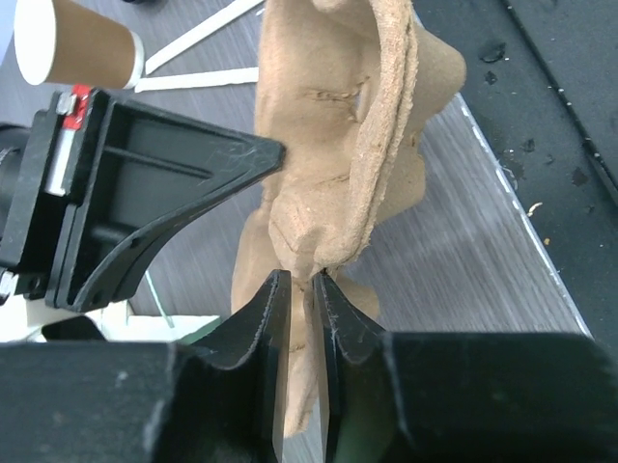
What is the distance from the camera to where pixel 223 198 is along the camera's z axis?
0.18 meters

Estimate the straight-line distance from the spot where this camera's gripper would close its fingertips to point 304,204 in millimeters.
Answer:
30

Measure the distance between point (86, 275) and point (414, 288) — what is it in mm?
190

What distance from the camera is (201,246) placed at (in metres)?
0.38

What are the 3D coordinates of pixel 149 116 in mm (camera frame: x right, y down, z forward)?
(-75, -55, 177)

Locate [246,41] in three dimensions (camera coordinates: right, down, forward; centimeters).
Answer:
(-5.3, -16.0, 31.4)

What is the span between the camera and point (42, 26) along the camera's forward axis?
0.34 metres

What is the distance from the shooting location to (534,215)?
0.22 metres

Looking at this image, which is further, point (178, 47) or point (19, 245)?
point (178, 47)

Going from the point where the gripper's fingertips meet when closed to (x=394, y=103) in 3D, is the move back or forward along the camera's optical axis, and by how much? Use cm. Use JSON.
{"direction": "back", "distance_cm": 4.2}

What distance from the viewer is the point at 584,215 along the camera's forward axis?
20.5cm

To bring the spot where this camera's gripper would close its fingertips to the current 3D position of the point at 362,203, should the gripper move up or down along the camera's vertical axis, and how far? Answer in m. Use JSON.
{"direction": "up", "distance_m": 0.028}

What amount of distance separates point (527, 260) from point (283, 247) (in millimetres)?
142

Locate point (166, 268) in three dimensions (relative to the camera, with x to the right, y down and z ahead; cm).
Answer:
(-15.7, 3.9, 41.5)

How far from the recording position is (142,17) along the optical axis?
39.5cm

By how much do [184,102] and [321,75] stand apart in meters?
0.25

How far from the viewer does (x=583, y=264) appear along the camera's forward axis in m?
0.20

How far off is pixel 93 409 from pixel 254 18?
33.6 centimetres

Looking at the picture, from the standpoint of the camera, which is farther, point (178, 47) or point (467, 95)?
point (178, 47)

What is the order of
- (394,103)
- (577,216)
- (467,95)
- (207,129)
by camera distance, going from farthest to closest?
(467,95)
(577,216)
(207,129)
(394,103)

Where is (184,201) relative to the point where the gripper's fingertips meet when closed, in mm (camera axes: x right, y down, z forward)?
(-56, -34, 31)

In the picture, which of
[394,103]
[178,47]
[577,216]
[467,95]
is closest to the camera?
[394,103]

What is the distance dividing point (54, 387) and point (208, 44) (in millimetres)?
367

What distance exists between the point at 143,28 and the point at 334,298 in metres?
0.41

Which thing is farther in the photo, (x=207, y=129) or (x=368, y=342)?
(x=207, y=129)

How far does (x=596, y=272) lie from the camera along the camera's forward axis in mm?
201

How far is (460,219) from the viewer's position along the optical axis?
0.23m
